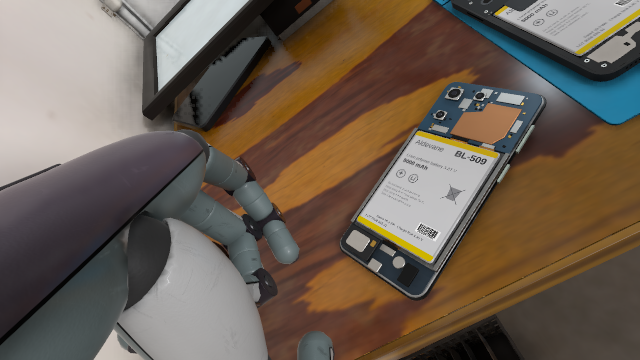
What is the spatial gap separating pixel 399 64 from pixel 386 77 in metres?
0.017

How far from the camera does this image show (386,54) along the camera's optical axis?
0.335 metres

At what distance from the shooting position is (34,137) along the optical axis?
11.74 inches

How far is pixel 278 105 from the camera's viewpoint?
386 mm

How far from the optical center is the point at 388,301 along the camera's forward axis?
21.1 cm

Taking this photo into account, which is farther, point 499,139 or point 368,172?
point 368,172

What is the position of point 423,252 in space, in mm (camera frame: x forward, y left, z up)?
(208, -64, -45)

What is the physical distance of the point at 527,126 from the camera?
8.70 inches

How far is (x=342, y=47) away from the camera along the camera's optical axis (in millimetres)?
381

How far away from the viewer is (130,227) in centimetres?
7.6

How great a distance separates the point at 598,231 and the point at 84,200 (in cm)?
22.2

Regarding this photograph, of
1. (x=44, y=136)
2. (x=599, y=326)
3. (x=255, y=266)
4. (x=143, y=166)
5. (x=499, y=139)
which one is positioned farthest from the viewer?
(x=599, y=326)

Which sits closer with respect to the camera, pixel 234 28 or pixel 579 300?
pixel 234 28

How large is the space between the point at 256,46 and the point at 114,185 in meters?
0.433

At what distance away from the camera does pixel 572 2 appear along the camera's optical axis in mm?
245

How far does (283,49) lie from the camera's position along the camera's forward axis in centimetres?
44.8

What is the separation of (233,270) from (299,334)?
0.161 meters

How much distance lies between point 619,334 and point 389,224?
0.802m

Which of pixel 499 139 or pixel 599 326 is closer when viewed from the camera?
pixel 499 139

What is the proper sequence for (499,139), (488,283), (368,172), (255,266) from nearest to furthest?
1. (255,266)
2. (488,283)
3. (499,139)
4. (368,172)

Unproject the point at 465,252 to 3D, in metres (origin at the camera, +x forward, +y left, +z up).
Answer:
(0.203, -0.088, -0.044)

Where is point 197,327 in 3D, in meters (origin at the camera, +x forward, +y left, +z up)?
(0.079, 0.029, -0.035)

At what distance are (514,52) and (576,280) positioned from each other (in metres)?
0.767
